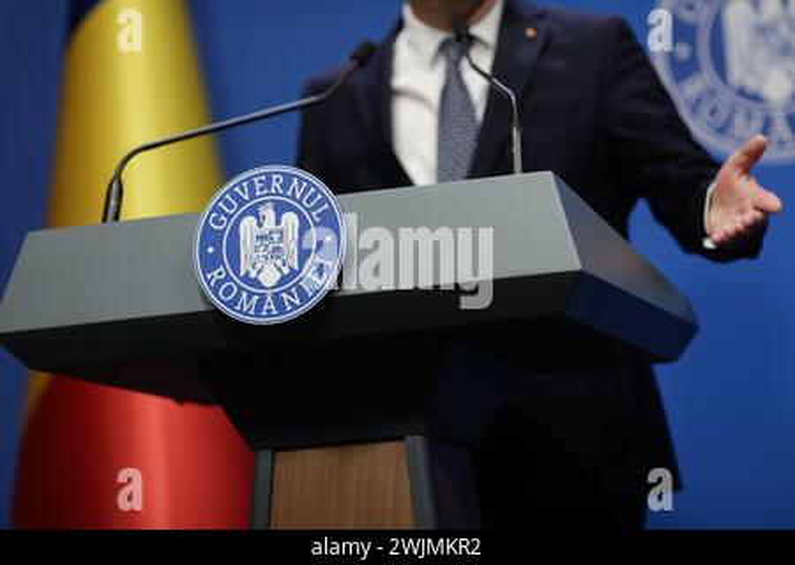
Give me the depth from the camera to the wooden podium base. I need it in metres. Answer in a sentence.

The distance between the camera and the wooden podium base comes out to 2.41 m.

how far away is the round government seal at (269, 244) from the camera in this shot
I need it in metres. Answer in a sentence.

In camera coordinates, the round government seal at (269, 244) has a depth of 2.38 m.

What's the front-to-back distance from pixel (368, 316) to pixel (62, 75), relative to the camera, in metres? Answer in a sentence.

Measured from the camera, pixel (62, 75) sits behind pixel (368, 316) by 1.83 m.

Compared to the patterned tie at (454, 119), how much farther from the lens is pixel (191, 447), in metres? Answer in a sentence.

Relative to the camera, pixel (191, 447) is deeper than the patterned tie at (454, 119) by 0.60 m.

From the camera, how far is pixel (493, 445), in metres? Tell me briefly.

Pixel (493, 445) sits 3.05 m from the camera.

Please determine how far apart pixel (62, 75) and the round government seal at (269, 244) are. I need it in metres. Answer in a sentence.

The Euclidean distance from pixel (62, 75) to the round government seal at (269, 244) measures 1.93 m.

